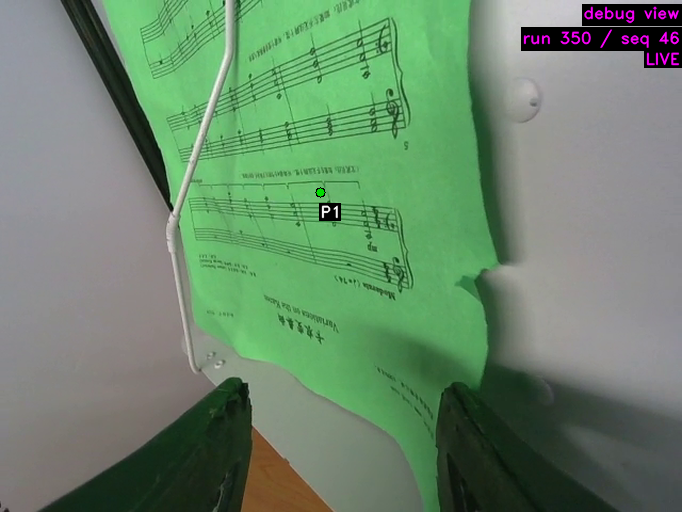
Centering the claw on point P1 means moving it 0.8 cm to the left and 3.0 cm up.
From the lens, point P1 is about 13.0 cm away.
